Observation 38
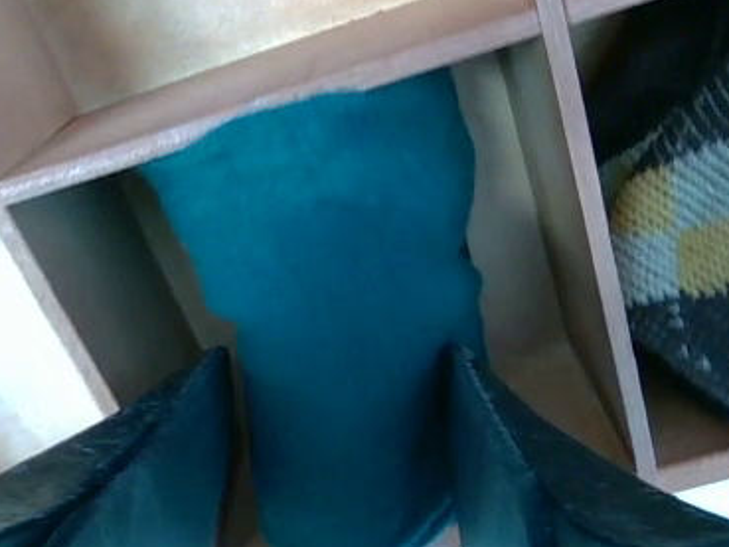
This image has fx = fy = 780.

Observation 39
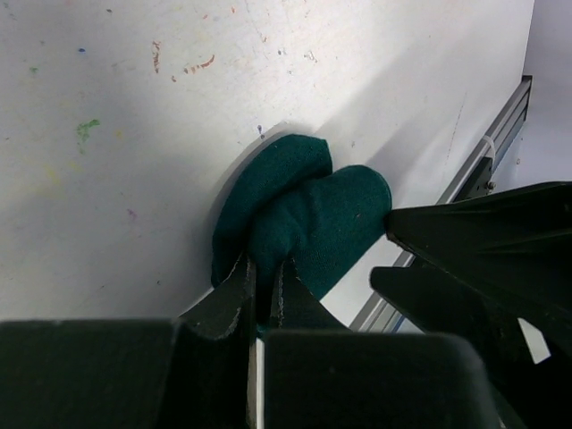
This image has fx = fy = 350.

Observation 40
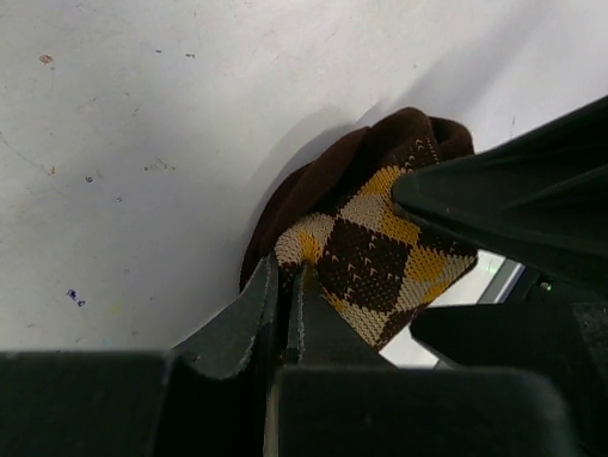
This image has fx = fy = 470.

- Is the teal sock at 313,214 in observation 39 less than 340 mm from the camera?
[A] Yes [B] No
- [A]
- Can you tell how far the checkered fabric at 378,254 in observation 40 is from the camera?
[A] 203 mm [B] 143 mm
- [B]
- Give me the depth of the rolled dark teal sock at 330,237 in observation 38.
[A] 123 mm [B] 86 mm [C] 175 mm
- [A]
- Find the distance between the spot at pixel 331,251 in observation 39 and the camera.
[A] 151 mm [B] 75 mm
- [A]
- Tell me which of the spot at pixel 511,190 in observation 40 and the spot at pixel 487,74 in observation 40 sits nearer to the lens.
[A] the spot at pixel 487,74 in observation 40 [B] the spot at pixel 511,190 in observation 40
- [B]
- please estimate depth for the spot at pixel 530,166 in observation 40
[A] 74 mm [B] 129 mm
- [B]
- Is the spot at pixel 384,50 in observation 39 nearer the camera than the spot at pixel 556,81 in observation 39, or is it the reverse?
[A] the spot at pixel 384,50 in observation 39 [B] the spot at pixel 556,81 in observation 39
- [A]
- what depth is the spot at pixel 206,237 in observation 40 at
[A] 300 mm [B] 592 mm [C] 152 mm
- [C]
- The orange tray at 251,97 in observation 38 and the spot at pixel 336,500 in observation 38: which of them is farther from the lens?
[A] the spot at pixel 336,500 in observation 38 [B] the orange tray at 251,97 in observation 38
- [A]
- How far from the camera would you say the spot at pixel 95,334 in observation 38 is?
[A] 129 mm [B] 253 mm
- [A]
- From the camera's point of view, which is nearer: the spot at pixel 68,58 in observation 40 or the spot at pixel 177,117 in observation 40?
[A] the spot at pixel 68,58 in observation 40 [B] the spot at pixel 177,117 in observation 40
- [A]
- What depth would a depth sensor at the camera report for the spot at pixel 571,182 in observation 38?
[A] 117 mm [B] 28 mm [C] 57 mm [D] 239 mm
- [A]
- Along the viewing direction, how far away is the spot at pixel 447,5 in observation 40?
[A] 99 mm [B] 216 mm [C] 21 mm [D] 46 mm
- [B]
